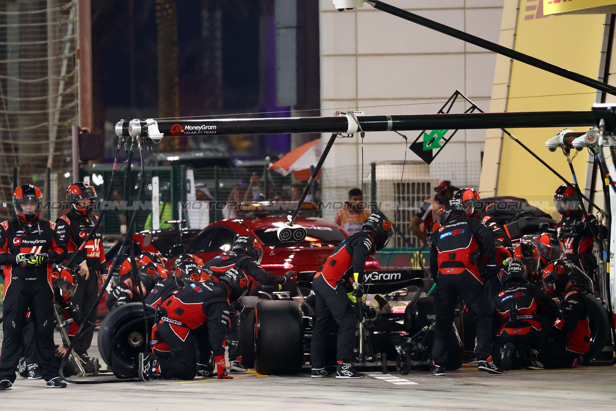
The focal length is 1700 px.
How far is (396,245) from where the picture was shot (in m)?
31.3

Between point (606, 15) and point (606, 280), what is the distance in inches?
469

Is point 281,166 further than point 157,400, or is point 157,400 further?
point 281,166

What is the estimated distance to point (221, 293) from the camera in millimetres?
17703

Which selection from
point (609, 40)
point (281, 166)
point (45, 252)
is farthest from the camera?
point (281, 166)

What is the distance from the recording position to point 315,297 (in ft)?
61.1

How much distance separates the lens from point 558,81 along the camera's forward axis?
32594 millimetres

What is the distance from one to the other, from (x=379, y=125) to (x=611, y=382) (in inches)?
146

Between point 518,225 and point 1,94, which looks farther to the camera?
point 1,94

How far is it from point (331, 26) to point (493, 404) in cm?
2995

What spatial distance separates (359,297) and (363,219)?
456 inches

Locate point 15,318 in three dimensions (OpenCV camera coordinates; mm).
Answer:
(-2878, 1107, 16687)

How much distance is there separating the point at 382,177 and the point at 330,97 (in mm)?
11020

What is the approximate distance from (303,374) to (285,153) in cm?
3986

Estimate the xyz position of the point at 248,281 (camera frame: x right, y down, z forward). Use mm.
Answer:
(-646, 820, 18312)

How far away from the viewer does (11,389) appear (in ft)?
55.0

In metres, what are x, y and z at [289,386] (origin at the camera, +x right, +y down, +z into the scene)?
(-0.18, 1.78, 16.66)

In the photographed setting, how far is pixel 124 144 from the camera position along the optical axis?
58.7 feet

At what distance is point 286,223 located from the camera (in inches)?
909

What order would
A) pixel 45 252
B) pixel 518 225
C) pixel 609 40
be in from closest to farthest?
pixel 45 252, pixel 518 225, pixel 609 40

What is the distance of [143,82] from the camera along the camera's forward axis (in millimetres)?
66187

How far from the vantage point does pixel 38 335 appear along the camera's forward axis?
16.8 m

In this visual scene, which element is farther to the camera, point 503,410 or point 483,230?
point 483,230
